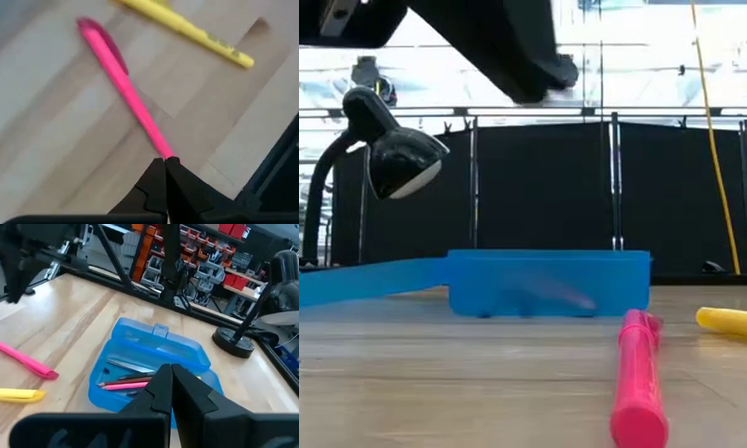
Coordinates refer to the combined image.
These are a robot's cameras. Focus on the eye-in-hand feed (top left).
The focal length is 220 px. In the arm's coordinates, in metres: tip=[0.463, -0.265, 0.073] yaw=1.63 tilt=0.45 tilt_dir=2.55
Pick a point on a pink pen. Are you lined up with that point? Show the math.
Pink pen: at (125, 86)
Spot straight below the gripper: (128, 150)
Gap right in the image ~ -0.002 m
Gap up in the image ~ 0.051 m
Image right, in the arm's axes = (cos(yaw), sin(yaw)) = (cos(1.63), sin(1.63)) = (-0.059, 0.998)
Image up, in the arm's axes = (-sin(yaw), cos(yaw)) = (-0.998, -0.059)
Move = gap right * image right + gap up * image up = -0.002 * (-0.059, 0.998) + 0.051 * (-0.998, -0.059) = (-0.051, -0.005) m
Goal = tip + move = (0.463, -0.265) + (-0.051, -0.005) = (0.412, -0.270) m
Distance to move = sqrt((-0.051)**2 + (-0.005)**2) = 0.051 m
Lined up (within 0.02 m)? 0.051 >= 0.02, so no
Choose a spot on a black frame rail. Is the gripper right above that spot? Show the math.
Black frame rail: at (290, 148)
Spot straight below the gripper: (128, 150)
Gap right in the image ~ 0.164 m
Gap up in the image ~ -0.003 m
Image right, in the arm's axes = (cos(yaw), sin(yaw)) = (cos(1.63), sin(1.63)) = (-0.059, 0.998)
Image up, in the arm's axes = (-sin(yaw), cos(yaw)) = (-0.998, -0.059)
Move = gap right * image right + gap up * image up = 0.164 * (-0.059, 0.998) + (-0.003) * (-0.998, -0.059) = (-0.007, 0.164) m
Goal = tip + move = (0.463, -0.265) + (-0.007, 0.164) = (0.456, -0.101) m
Distance to move = sqrt((-0.007)**2 + 0.164**2) = 0.164 m
Lined up (within 0.02 m)? 0.164 >= 0.02, so no
